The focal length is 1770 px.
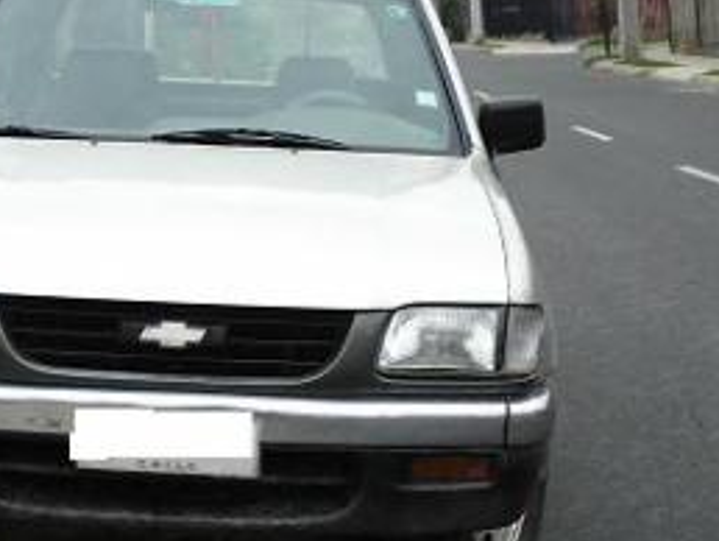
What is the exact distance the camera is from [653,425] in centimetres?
656

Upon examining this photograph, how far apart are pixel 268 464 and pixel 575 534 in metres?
1.75

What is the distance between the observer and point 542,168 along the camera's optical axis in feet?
52.9

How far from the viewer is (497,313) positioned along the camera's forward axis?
3.92 meters

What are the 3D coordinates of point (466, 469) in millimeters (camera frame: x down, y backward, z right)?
(435, -3864, 234)

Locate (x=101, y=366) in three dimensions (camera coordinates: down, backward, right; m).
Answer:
(0.21, -3.80, -0.56)

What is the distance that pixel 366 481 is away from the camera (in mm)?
3811

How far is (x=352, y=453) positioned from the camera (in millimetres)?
3786

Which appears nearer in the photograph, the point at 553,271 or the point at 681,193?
the point at 553,271

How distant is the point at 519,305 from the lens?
396cm

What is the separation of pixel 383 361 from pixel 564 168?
1239 cm

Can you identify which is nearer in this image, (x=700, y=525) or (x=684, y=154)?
(x=700, y=525)

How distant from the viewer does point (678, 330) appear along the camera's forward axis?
831 cm

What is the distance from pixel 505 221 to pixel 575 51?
160 feet

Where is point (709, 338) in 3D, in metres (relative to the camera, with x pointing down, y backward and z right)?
(0.31, -8.08, 1.58)

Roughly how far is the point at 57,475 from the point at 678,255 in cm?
730

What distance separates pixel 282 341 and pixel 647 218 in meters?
8.79

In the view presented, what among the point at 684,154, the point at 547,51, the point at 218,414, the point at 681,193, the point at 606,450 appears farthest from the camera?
the point at 547,51

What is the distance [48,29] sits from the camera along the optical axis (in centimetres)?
535

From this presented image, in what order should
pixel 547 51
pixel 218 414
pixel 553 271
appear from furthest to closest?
pixel 547 51 > pixel 553 271 > pixel 218 414

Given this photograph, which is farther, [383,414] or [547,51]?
[547,51]

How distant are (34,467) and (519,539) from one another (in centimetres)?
128

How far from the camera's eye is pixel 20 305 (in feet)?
12.4
